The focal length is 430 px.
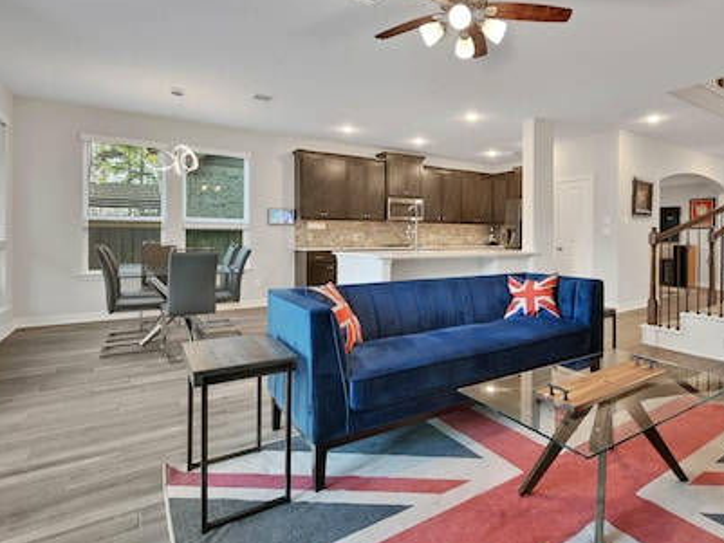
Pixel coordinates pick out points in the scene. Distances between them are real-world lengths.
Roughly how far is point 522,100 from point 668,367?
362 centimetres

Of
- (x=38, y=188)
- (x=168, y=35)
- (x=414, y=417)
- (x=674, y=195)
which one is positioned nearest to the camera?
(x=414, y=417)

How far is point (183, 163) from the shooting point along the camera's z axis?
555 centimetres

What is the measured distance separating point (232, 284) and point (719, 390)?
4579 mm

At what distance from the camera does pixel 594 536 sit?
153 cm

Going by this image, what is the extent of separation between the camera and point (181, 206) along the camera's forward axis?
21.8ft

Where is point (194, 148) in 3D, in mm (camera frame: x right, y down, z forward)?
(-2263, -1778, 6697)

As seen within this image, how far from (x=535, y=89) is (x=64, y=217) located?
19.4 feet

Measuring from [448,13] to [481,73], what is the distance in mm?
1720

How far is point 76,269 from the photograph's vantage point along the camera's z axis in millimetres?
6291

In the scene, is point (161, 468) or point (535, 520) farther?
point (161, 468)

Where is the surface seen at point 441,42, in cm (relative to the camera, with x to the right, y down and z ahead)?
(69, -192, 346)

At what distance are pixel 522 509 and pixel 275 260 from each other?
19.4ft

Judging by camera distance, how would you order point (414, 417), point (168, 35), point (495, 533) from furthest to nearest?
point (168, 35) → point (414, 417) → point (495, 533)

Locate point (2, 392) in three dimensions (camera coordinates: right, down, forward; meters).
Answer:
(-2.44, 0.83, 3.70)

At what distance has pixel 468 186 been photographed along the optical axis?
26.7ft

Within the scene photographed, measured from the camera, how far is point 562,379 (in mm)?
1980

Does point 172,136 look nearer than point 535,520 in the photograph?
No

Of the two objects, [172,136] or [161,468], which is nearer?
[161,468]

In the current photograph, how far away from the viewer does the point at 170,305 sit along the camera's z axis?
4309 millimetres

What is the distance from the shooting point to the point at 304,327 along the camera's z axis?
84.5 inches

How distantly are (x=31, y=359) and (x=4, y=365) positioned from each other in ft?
0.59

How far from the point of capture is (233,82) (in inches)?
188
